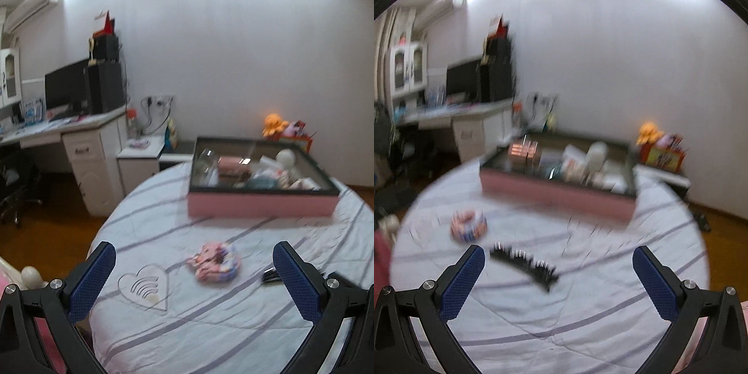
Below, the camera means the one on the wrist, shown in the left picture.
camera proximity the round bench at x=228, y=340 vs the pink-sided tray at x=262, y=205: the round bench
point x=227, y=55 z distance from camera: 110.8 cm
range the round bench at x=228, y=340 to the pink-sided tray at x=262, y=205: 20.5 cm
